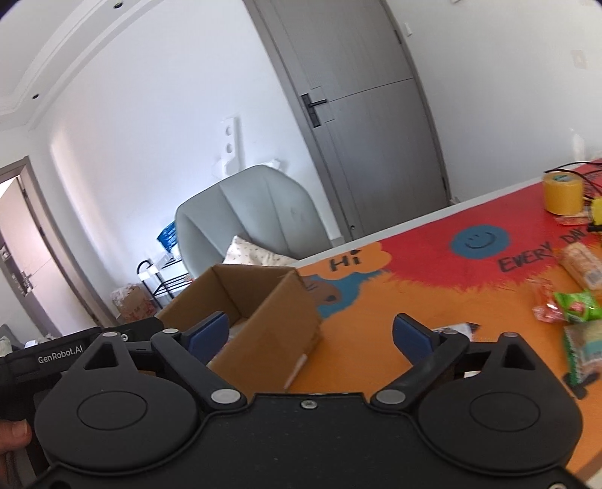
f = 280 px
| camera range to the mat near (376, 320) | 32.2 cm |
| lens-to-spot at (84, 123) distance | 162.9 cm |
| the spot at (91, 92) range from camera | 151.5 cm |
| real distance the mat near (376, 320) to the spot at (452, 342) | 25.0 cm |
